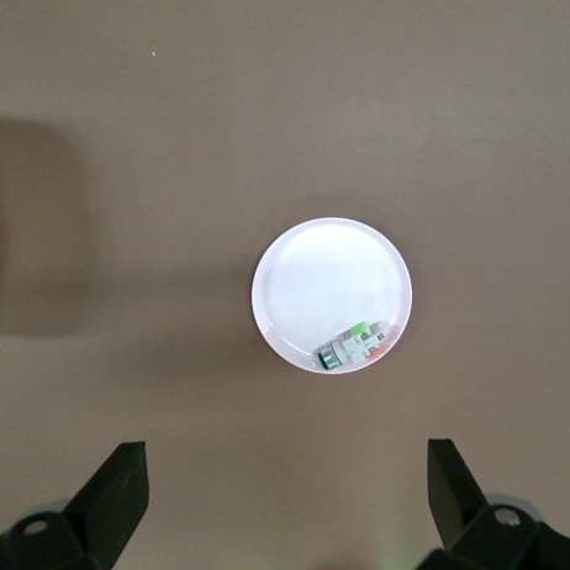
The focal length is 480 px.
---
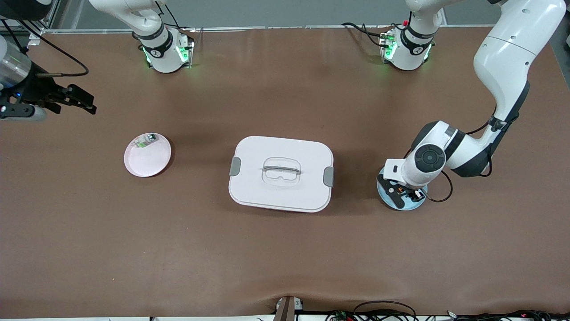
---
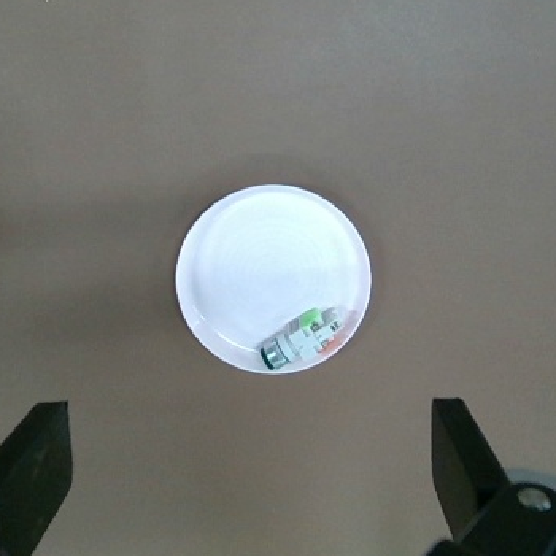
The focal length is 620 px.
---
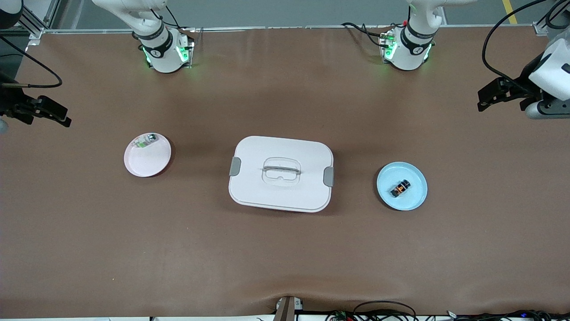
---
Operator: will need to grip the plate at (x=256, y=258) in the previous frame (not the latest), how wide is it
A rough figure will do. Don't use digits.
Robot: One hundred eighty-five millimetres.
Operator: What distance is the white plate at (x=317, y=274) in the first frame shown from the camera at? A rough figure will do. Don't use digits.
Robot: Five hundred sixty-one millimetres.
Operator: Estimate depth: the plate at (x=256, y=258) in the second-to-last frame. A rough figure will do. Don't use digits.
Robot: Five hundred ninety-three millimetres.
